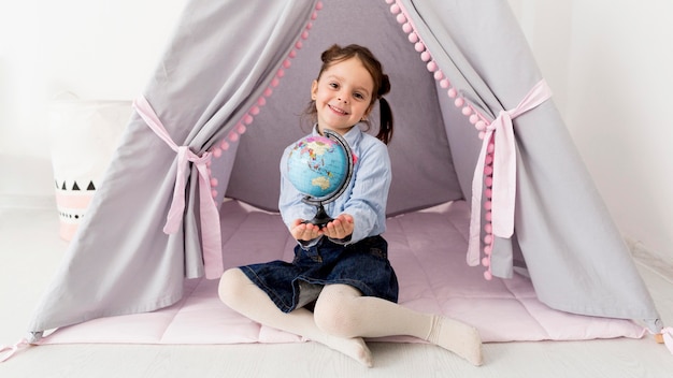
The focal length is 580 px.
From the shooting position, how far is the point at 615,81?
7.53ft

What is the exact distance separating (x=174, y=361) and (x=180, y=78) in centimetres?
74

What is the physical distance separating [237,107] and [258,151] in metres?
0.99

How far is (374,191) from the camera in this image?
1586mm

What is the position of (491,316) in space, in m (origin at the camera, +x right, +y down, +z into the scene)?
(0.42, 0.35, 1.58)

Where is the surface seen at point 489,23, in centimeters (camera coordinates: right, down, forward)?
(40, -43, 151)

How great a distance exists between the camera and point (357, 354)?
135 cm

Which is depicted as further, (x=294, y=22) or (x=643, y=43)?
(x=643, y=43)

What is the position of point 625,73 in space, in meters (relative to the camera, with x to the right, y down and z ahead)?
(1.11, -0.44, 2.22)

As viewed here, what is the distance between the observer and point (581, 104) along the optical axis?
261 cm

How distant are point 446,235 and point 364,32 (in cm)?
93

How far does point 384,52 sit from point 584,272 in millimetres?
1344

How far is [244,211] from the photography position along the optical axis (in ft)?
9.05

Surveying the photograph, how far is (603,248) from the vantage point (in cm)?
151

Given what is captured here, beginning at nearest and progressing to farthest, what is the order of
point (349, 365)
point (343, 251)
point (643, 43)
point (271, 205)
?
point (349, 365)
point (343, 251)
point (643, 43)
point (271, 205)

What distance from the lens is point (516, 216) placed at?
1603 mm

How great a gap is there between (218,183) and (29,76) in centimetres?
161

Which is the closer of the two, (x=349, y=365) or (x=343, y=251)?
(x=349, y=365)

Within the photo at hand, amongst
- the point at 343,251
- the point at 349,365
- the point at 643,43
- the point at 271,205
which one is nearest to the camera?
the point at 349,365

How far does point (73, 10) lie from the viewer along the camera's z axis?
9.62ft

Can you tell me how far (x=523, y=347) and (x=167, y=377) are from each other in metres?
0.86

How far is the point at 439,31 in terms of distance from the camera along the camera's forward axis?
5.20 feet

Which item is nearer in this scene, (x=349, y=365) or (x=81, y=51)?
(x=349, y=365)
